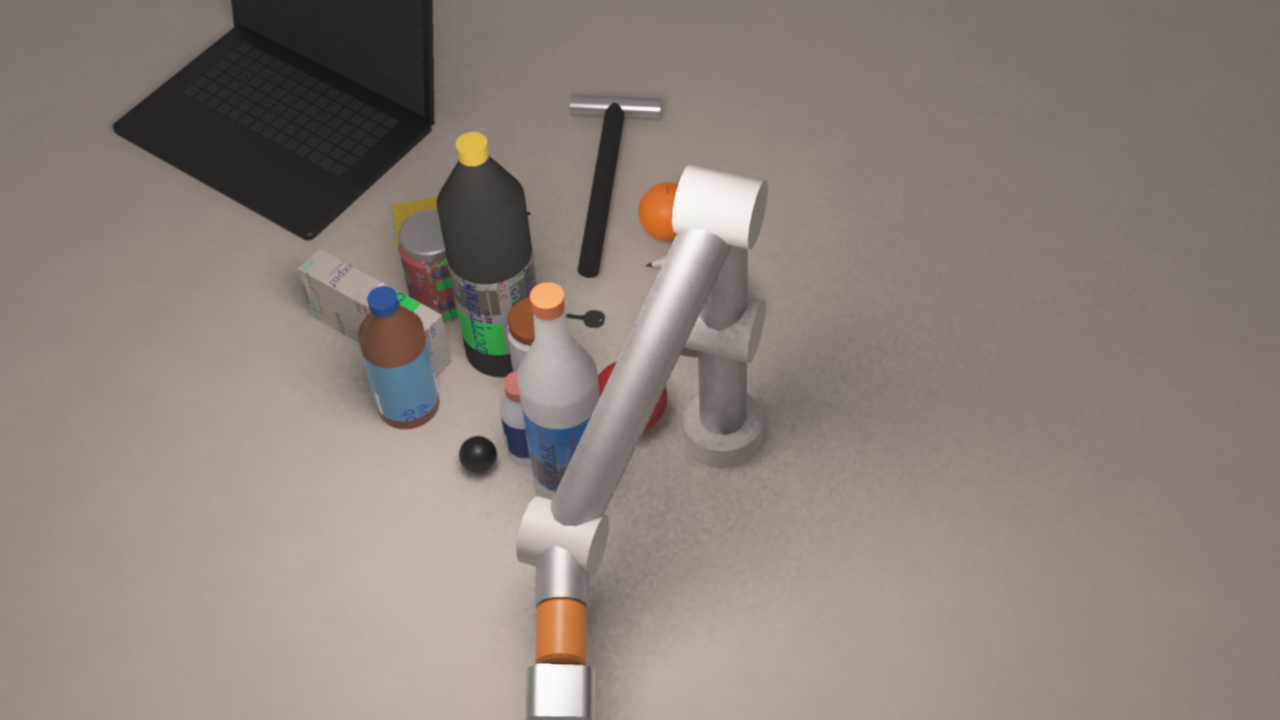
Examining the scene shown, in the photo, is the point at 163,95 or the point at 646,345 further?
the point at 163,95

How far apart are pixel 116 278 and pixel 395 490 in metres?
0.461

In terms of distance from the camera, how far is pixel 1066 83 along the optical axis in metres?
2.077

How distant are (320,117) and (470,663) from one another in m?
0.778

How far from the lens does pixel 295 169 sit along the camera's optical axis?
202.2 cm

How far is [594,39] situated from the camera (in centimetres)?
216.1

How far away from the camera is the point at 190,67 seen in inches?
84.30

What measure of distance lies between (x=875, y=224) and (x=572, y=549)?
62.0cm

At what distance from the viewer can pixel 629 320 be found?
1.873 metres

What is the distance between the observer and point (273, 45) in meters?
2.160

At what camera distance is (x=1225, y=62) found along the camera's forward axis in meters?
2.088

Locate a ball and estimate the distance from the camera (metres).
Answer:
(477,454), 1.725 metres

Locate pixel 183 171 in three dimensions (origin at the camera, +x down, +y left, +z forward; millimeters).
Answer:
(-227, 550, 2039)

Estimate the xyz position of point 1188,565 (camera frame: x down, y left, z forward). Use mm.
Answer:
(201, -536, 1653)

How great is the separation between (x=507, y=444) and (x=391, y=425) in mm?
138

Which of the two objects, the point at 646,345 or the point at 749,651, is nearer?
the point at 646,345

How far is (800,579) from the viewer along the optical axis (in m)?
1.661

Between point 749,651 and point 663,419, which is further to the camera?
point 663,419
